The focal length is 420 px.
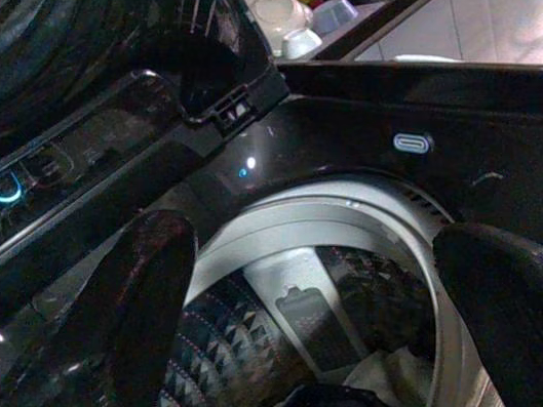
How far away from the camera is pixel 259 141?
47.8cm

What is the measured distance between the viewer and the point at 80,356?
6.0cm

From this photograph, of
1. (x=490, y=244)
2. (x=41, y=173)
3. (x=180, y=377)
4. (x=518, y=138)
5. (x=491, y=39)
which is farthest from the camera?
(x=491, y=39)

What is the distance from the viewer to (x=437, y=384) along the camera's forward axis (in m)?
0.29

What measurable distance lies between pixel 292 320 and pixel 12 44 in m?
0.52

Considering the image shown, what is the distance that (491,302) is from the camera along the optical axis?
3.25 inches

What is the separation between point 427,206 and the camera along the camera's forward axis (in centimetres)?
39.6

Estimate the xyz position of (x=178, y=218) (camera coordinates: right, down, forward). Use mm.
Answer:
(-21, 3, 93)

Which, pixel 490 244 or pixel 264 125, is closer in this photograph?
pixel 490 244

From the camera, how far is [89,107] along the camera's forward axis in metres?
0.41

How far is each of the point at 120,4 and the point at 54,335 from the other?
15.37 inches

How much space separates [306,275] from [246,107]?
29.0 cm

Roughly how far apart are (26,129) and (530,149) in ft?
1.38

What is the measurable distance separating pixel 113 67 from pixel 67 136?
0.08m

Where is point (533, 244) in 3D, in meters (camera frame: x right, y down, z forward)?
(0.049, 0.008, 0.076)

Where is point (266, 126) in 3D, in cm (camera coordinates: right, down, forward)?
(-0.6, -9.0, 48.6)

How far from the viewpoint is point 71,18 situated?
0.35 meters

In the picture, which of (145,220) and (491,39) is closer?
(145,220)

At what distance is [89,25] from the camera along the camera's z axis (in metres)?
0.37

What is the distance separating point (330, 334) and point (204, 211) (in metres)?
0.30

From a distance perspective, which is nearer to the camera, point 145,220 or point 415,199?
point 145,220

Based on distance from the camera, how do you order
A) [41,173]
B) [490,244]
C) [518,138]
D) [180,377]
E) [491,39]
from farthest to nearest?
[491,39] → [180,377] → [41,173] → [518,138] → [490,244]

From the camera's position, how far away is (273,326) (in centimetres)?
67.8
